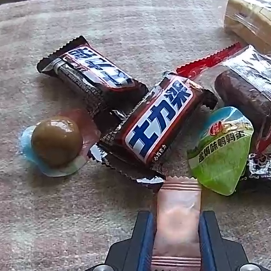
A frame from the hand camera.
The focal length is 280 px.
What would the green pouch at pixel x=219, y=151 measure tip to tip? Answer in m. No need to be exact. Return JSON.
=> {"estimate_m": 0.05}
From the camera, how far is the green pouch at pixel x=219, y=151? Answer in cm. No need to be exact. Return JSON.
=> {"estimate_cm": 14}
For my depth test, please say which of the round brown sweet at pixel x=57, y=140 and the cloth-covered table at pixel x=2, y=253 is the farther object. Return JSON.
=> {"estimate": "round brown sweet"}
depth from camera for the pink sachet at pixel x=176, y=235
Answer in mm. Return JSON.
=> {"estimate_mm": 119}
